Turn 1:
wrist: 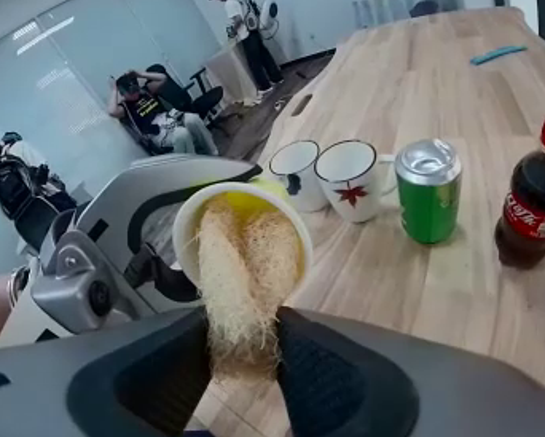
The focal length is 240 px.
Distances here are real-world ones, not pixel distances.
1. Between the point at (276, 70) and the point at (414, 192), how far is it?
~3.36m
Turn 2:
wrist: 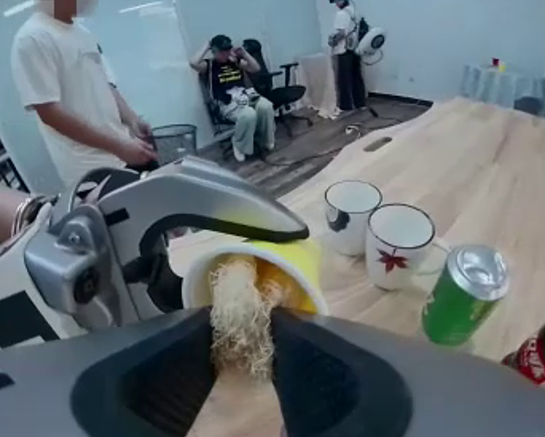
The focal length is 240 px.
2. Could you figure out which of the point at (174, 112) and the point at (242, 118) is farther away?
Probably the point at (174, 112).
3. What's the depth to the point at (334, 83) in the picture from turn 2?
Maybe 2.78m.
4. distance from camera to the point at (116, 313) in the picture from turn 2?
I'd estimate 0.12m.
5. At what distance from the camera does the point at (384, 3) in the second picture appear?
2.21m, roughly.
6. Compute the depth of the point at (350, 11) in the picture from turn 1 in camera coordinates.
I'd estimate 2.20m.
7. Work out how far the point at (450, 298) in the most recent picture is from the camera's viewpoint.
Estimated at 0.20m.
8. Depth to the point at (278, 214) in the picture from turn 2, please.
Roughly 0.13m.
